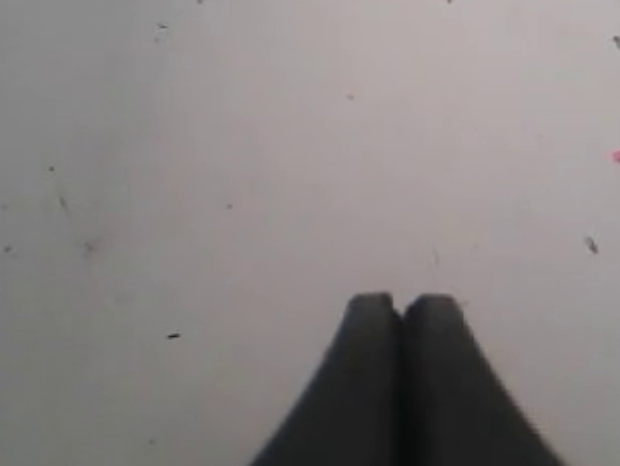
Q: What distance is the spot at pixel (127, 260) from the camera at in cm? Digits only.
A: 25.6
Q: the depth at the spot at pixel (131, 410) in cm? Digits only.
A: 23.3
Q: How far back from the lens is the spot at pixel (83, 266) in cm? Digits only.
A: 25.6
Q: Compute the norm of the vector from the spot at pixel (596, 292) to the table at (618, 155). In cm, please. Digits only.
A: 4.5
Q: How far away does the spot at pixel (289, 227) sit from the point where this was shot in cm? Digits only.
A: 25.9
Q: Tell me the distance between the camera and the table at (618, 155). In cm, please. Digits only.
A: 26.7
